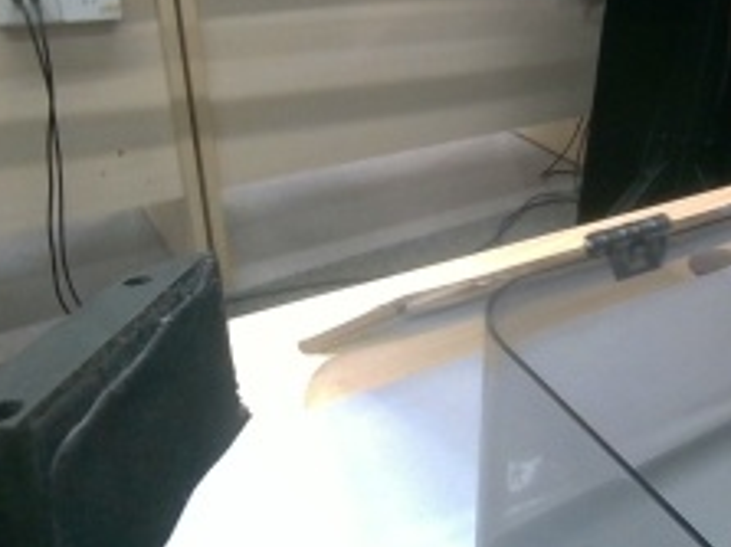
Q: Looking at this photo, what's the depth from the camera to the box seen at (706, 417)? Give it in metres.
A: From where the picture was taken, the box seen at (706, 417) is about 0.27 metres away.
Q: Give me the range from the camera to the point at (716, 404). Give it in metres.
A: The camera sees the point at (716, 404) at a depth of 0.27 metres.
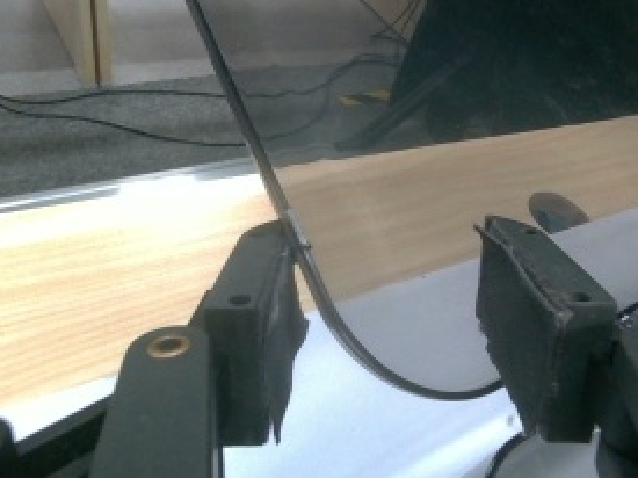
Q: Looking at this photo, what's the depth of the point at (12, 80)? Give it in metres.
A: From where the picture was taken, the point at (12, 80) is about 1.24 metres away.
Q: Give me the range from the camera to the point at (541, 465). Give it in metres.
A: The camera sees the point at (541, 465) at a depth of 0.19 metres.
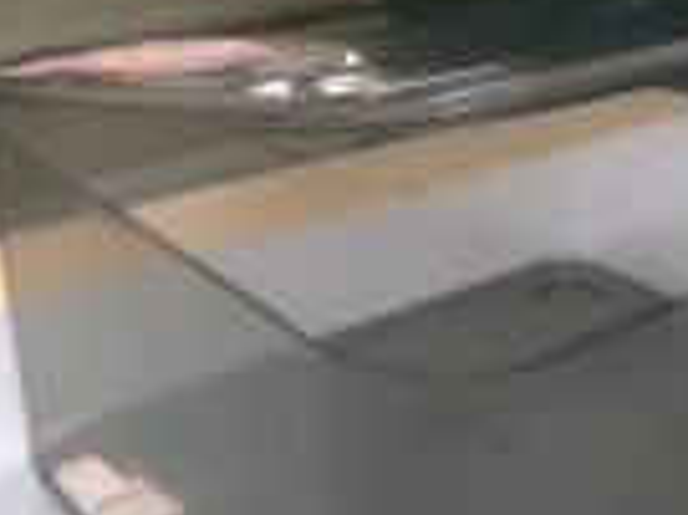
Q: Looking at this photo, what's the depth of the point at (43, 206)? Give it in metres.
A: From where the picture was taken, the point at (43, 206) is about 0.23 metres away.
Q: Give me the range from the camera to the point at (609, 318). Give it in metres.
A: The camera sees the point at (609, 318) at a depth of 0.38 metres.
